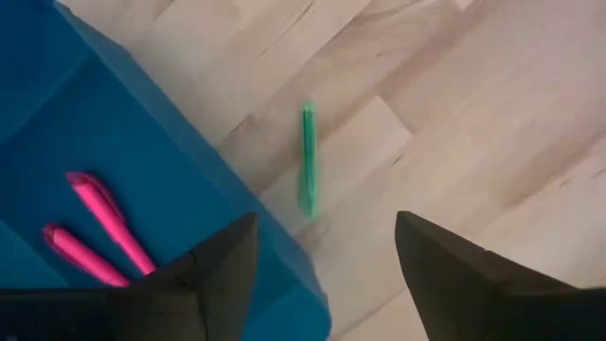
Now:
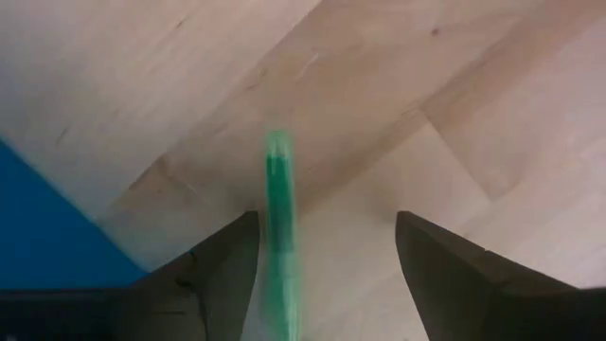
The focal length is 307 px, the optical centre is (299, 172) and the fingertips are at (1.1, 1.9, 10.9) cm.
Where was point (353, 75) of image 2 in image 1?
[342, 73]
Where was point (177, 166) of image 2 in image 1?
[259, 119]
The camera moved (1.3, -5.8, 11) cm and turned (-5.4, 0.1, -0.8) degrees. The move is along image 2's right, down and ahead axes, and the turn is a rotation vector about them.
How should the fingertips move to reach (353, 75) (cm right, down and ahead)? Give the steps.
In image 1: (342, 73)
Lens distortion: small
Without the rotation = (342, 73) rotated by (5.4, -0.1, 0.8) degrees = (345, 41)
Disparity in y = 41 − 75 = -34 px
Pixels from centre = 41 − 172 = -131 px
Depth = (focal length × move down − pixels from centre × move ahead) / disparity = (307 × (-5.8) − (-131) × 11) / (-34) = (-1780.6 − (-1441)) / (-34) = -339.6 / (-34) = 10.0 cm
Right of the camera = (x − centre x) × depth / focal length = (353 − 299) × 10.0 / 307 = 1.8 cm
Down from the camera = (y − centre y) × depth / focal length = (75 − 172) × 10.0 / 307 = -3.2 cm
From the fingertips = (right, down, depth) − fingertips = (1.8, -3.2, 10.0) − (1.1, 1.9, 10.9) = (0.7, -5.1, -0.9) cm
Between the fingers? no
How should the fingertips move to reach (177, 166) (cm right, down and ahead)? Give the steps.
In image 1: (259, 119)
Lens distortion: small
Without the rotation = (259, 119) rotated by (5.4, -0.1, 0.8) degrees = (259, 88)
Disparity in x = 259 − 177 = 82 px
Pixels from centre = 259 − 299 = -40 px
Depth = (focal length × move right − pixels from centre × move ahead) / disparity = (307 × 1.3 − (-40) × 11) / 82 = (399.1 − (-440)) / 82 = 839.1 / 82 = 10.2 cm
Right of the camera = (x − centre x) × depth / focal length = (177 − 299) × 10.2 / 307 = -4.1 cm
Down from the camera = (y − centre y) × depth / focal length = (166 − 172) × 10.2 / 307 = -0.2 cm
From the fingertips = (right, down, depth) − fingertips = (-4.1, -0.2, 10.2) − (1.1, 1.9, 10.9) = (-5.2, -2.1, -0.7) cm
Between the fingers? no
